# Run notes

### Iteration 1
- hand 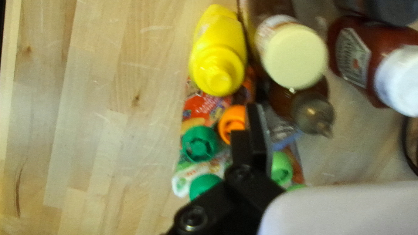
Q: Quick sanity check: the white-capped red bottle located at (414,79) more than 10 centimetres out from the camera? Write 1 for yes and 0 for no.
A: 1
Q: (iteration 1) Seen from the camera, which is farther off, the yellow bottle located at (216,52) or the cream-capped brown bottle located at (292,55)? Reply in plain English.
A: The yellow bottle.

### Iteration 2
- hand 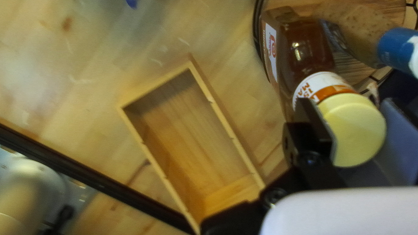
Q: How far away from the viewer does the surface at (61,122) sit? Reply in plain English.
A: It's roughly 51.9 centimetres from the lens.
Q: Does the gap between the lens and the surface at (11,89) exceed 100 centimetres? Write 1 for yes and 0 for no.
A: 0

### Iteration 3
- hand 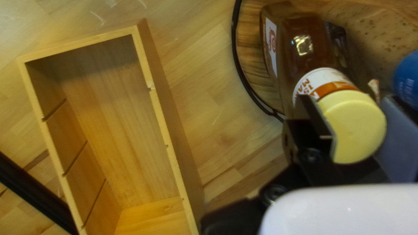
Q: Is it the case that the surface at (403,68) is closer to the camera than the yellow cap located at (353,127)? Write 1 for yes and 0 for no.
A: 0
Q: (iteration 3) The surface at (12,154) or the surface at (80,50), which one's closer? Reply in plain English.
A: The nearer one is the surface at (80,50).
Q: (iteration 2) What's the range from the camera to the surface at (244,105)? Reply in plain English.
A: Close to 53.4 centimetres.
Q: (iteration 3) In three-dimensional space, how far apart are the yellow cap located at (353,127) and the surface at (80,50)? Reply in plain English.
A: 31.8 centimetres or so.
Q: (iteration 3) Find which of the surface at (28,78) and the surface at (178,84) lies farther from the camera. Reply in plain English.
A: My answer is the surface at (178,84).
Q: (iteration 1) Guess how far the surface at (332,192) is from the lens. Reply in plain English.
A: Around 9.1 centimetres.
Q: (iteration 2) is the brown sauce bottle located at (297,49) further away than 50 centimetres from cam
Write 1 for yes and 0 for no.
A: 0
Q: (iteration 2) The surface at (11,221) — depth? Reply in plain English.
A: That's 45.7 centimetres.
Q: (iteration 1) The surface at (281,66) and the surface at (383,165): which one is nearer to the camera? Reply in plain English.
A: Pretty sure it's the surface at (281,66).
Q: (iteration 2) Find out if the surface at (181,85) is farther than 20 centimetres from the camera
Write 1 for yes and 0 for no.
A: 1
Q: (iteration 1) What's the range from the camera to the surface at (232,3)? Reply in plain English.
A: Close to 35.6 centimetres.
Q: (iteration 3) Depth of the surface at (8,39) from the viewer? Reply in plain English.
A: That's 37.0 centimetres.
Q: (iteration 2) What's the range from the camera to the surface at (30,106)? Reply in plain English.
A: The camera is 50.4 centimetres from the surface at (30,106).
